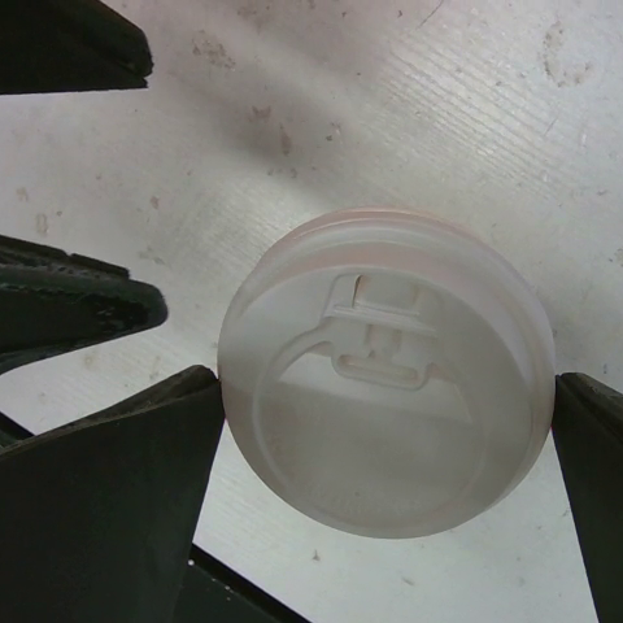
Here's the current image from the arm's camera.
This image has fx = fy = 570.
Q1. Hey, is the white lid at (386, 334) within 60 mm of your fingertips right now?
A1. Yes.

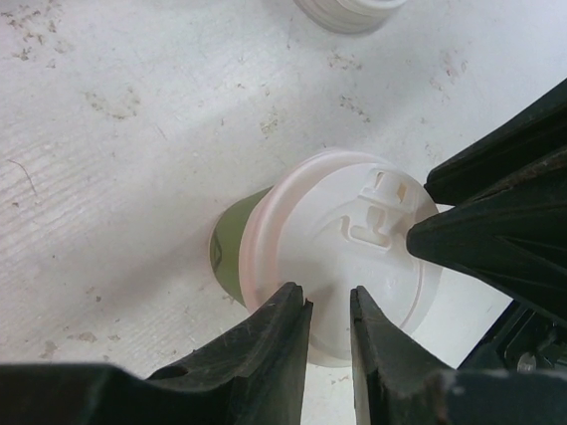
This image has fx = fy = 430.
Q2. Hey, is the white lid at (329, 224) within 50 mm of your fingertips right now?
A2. Yes.

